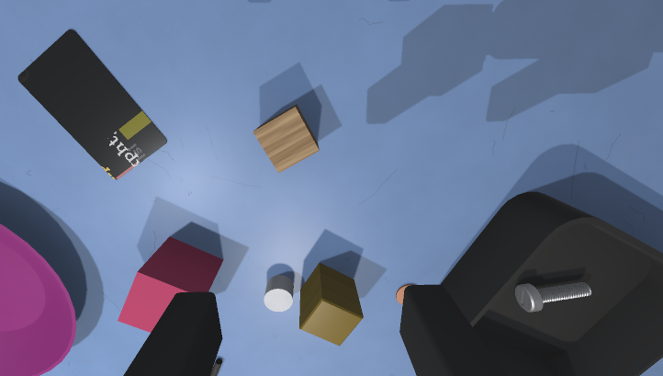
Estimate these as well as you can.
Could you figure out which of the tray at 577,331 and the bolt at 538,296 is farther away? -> The tray, it's more distant.
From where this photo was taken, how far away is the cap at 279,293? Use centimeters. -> Depth: 22.9 centimeters.
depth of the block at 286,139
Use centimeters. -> 17.6 centimeters, roughly.
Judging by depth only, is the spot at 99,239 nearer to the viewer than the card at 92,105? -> no
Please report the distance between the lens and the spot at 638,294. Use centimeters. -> Its depth is about 27.3 centimeters.
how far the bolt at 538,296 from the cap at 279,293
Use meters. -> Somewhere around 0.216 meters.
